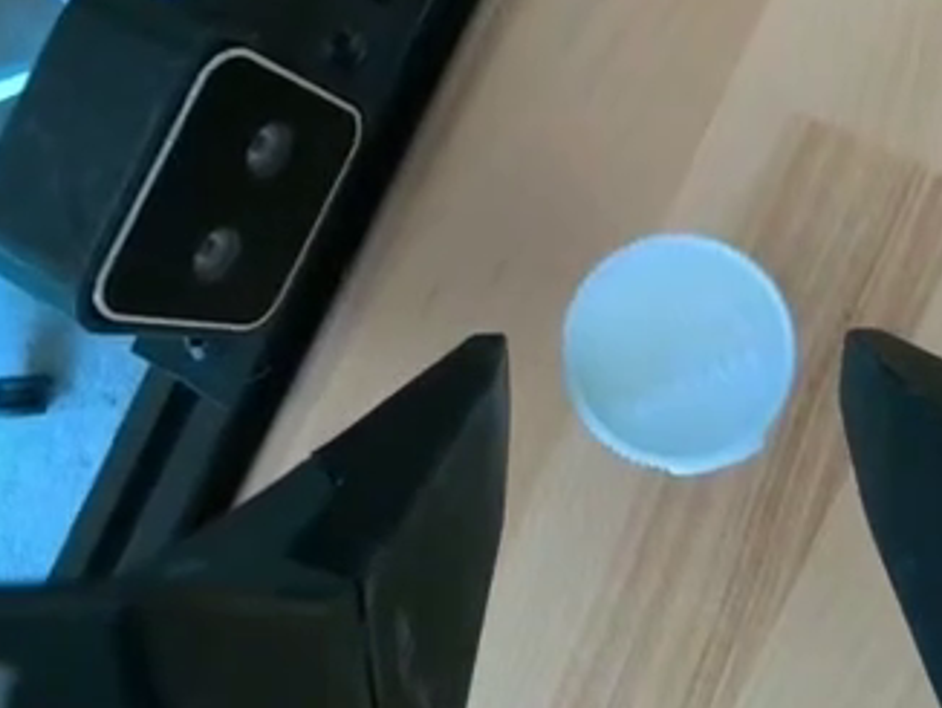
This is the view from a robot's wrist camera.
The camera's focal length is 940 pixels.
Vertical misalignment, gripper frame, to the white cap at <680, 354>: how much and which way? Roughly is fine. The white cap at <680, 354> is 4 mm up.
